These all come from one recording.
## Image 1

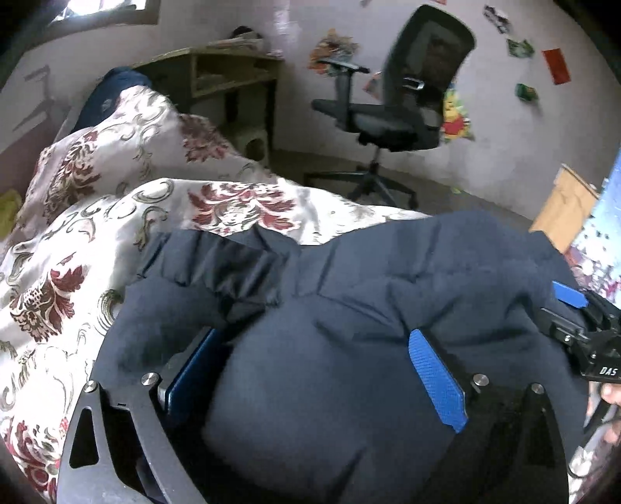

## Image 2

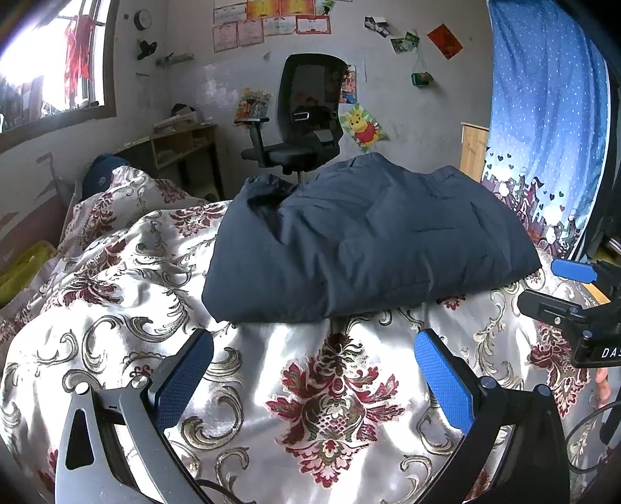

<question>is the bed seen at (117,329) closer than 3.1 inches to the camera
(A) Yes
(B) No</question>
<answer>B</answer>
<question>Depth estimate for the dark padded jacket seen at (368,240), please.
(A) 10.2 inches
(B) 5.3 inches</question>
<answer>A</answer>
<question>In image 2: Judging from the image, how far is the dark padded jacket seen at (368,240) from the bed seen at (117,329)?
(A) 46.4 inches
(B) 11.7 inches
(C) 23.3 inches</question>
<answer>B</answer>
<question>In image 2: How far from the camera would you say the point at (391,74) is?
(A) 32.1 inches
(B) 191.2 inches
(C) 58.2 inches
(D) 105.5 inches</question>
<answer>C</answer>
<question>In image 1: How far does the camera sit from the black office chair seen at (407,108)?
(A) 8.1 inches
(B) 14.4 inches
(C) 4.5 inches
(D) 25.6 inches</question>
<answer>D</answer>
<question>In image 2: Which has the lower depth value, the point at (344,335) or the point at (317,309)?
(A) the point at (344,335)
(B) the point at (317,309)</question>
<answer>B</answer>
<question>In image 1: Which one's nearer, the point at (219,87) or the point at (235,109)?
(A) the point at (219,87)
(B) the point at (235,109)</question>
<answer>A</answer>
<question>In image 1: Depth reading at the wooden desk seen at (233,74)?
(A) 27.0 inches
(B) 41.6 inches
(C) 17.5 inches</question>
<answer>A</answer>
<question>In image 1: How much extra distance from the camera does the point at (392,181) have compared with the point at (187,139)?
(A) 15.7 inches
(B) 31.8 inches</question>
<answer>B</answer>
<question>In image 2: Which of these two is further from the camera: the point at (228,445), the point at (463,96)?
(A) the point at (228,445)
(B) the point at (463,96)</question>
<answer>B</answer>
